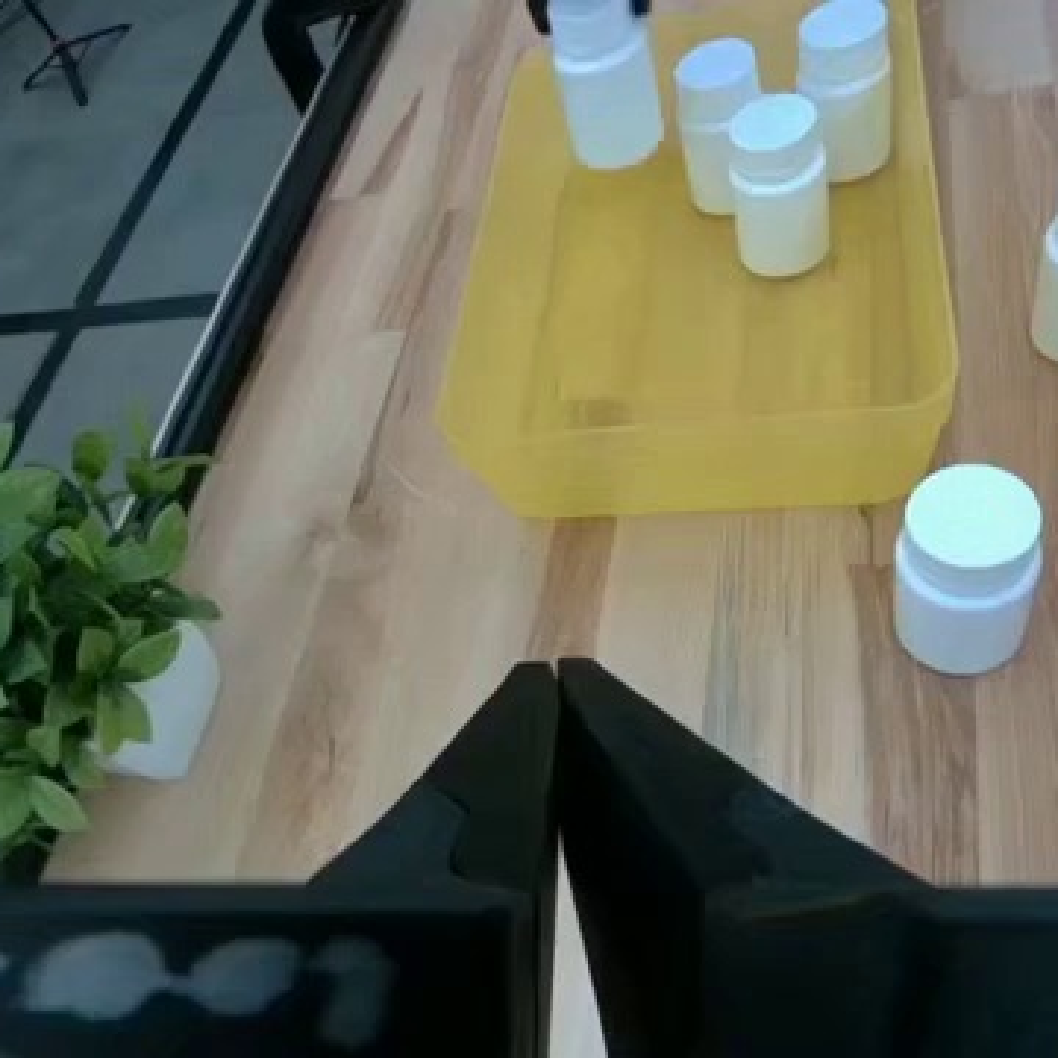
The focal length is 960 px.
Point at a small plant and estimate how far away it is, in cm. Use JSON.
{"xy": [30, 603], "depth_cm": 32.2}
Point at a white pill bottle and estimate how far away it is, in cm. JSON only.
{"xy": [618, 136], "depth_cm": 41.8}
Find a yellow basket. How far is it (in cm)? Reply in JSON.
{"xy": [668, 383], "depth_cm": 42.6}
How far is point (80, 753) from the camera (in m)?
0.337
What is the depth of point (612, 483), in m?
0.375
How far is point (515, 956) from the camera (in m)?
0.038
